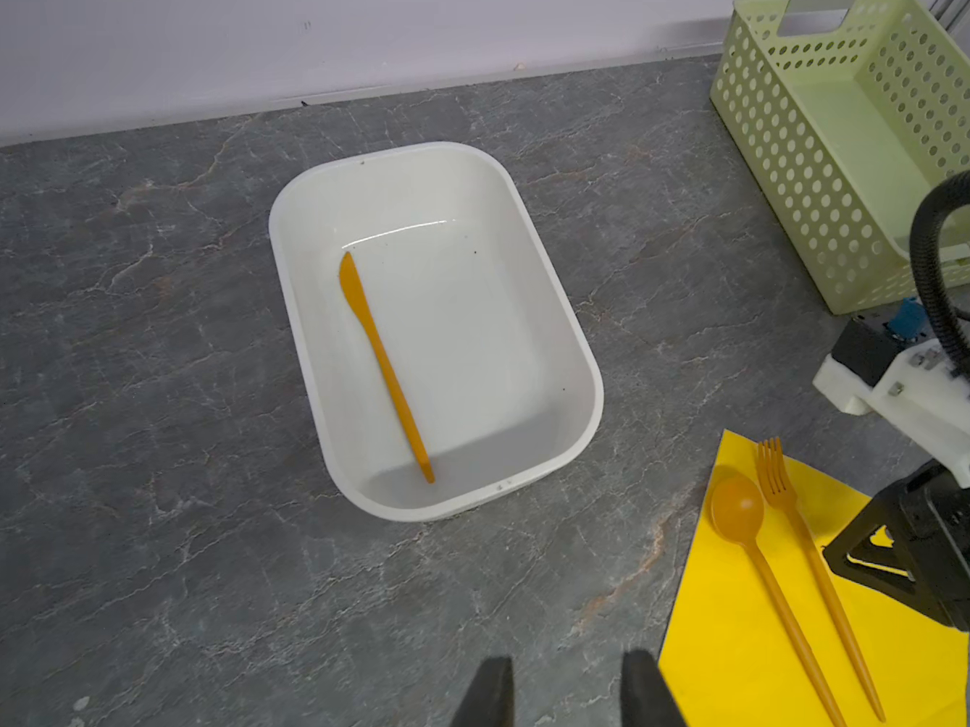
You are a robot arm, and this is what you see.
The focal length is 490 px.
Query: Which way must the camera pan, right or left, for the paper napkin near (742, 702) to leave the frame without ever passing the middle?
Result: left
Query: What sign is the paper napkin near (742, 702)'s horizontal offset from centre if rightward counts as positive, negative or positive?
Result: positive
